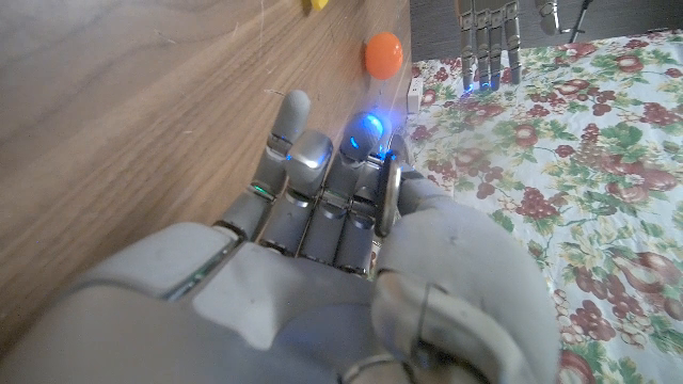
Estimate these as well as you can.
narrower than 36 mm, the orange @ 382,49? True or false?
False.
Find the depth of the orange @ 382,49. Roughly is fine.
Roughly 0.44 m from the viewpoint.
